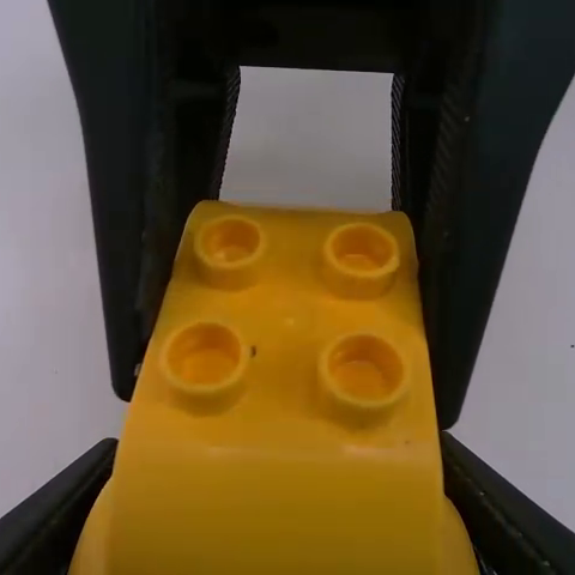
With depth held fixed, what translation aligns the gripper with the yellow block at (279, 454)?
Right 0.1 cm, up 3.4 cm.
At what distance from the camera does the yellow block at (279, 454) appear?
5.1 cm.
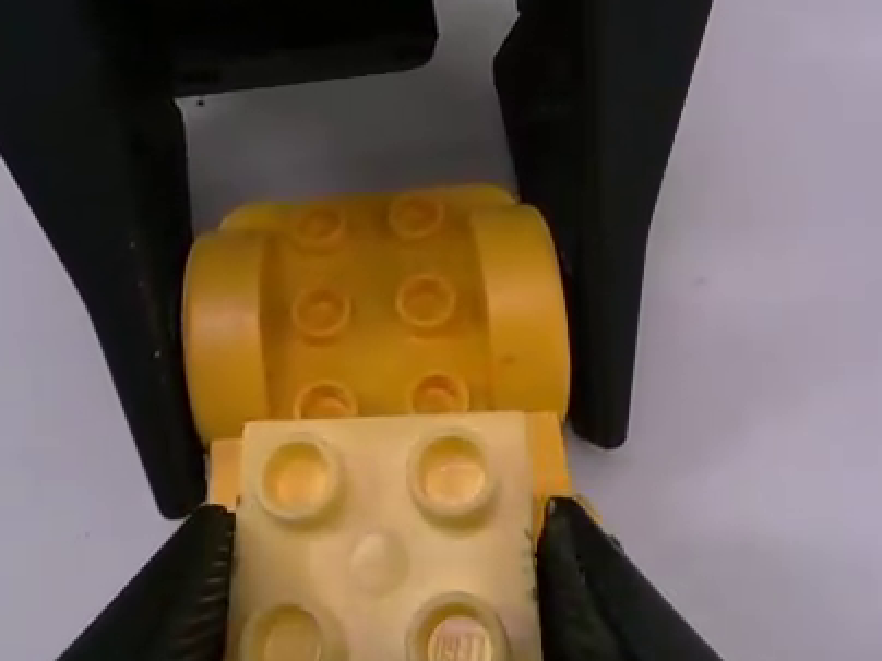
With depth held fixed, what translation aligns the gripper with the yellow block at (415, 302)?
Right 0.5 cm, up 0.8 cm.
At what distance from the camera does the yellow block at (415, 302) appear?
12.8 cm.
